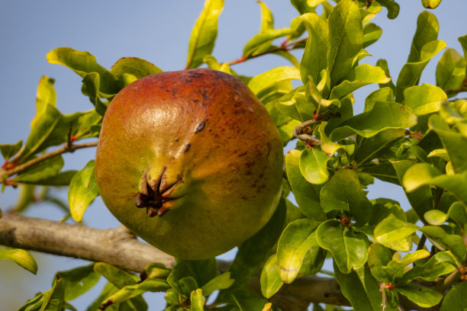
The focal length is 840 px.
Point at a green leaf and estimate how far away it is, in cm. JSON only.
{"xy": [256, 250], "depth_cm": 40.5}
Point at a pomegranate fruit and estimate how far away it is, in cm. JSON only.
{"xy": [190, 161], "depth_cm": 34.0}
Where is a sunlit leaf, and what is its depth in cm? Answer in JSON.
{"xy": [375, 121], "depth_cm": 35.2}
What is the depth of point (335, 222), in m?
0.36
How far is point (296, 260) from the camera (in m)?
0.35
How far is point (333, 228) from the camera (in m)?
0.36
